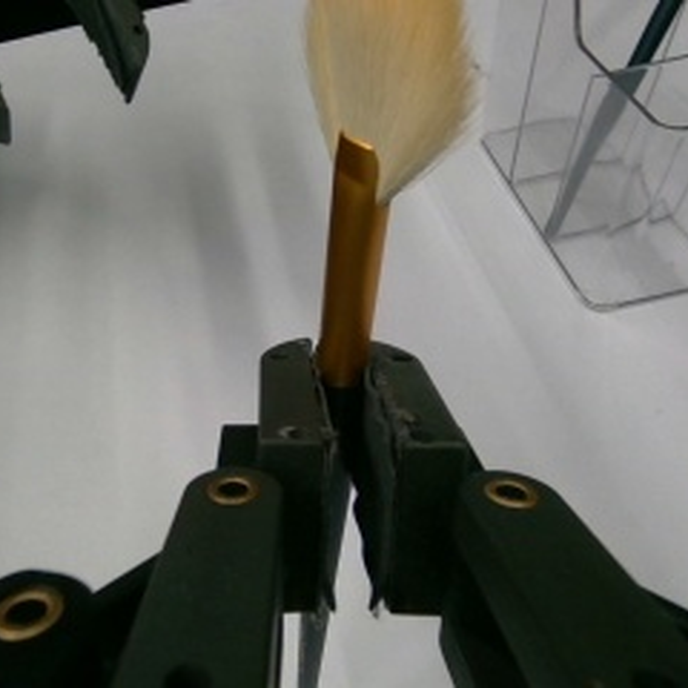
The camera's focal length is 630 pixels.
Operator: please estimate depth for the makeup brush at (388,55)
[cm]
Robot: 7.8
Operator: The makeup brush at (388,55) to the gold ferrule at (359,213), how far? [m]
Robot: 0.020
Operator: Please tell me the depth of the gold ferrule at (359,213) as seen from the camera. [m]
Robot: 0.083
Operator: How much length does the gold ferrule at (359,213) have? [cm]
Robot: 3.6
